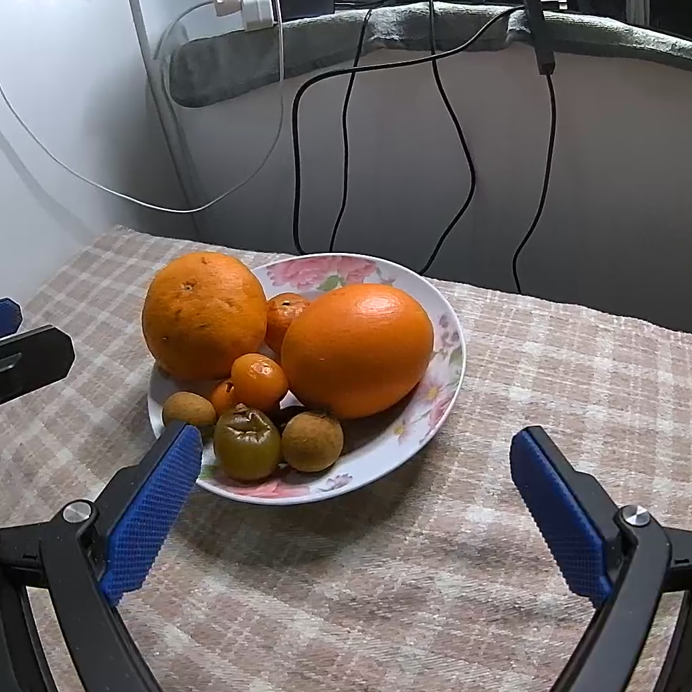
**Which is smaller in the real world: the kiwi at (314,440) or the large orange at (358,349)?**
kiwi

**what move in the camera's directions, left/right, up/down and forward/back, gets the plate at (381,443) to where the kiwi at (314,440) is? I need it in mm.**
left: 29, up: 7 and back: 17

